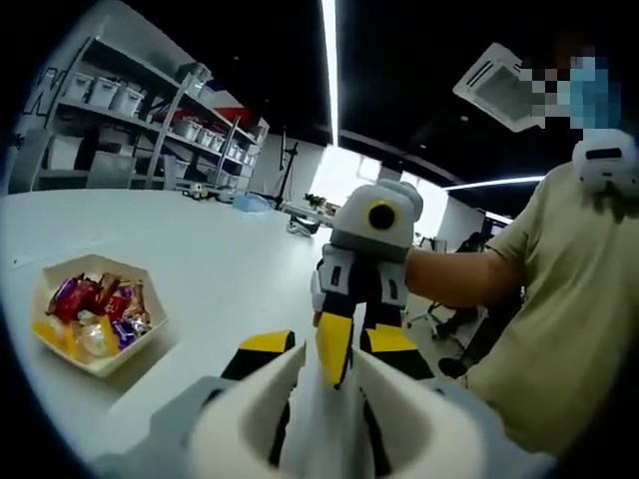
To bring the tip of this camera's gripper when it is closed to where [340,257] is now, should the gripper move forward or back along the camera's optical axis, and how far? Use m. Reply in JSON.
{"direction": "forward", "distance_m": 0.062}

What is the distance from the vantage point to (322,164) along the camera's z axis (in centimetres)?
553.4

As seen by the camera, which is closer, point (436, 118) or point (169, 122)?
point (169, 122)

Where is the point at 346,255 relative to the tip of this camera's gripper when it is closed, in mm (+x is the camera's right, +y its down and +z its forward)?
(23, -35, 65)

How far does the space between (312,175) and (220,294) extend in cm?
552.6

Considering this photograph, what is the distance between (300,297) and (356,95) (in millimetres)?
3696

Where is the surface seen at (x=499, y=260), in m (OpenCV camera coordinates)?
(0.298, 0.038, 0.265)

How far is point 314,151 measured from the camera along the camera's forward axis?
5.53m

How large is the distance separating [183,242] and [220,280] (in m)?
0.19

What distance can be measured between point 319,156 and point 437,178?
3.43m

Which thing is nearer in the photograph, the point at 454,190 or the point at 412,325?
the point at 412,325

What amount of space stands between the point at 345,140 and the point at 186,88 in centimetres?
423.4

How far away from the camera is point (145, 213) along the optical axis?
1.680 feet

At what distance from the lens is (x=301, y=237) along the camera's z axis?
1046 mm

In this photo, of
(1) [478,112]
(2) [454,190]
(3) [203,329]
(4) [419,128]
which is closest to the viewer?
(3) [203,329]

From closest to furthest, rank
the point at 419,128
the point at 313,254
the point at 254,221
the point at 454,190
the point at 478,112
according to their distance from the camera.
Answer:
1. the point at 313,254
2. the point at 254,221
3. the point at 478,112
4. the point at 419,128
5. the point at 454,190

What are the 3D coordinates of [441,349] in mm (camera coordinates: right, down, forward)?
(1232, 1164, 1736)

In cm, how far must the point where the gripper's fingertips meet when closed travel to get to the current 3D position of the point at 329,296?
2.7

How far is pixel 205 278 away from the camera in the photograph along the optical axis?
1.101 feet

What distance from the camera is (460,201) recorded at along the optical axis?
17.501ft

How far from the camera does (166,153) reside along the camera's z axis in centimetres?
215.7

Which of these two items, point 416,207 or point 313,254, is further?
point 313,254

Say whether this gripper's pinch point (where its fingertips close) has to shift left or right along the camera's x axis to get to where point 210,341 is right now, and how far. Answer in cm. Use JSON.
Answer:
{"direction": "left", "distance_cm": 13.4}

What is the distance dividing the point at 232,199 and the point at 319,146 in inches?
190.20

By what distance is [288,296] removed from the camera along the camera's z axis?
1.298ft

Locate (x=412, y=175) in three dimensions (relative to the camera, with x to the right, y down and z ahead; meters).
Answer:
(2.542, -1.831, 5.491)

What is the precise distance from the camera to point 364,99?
3049mm
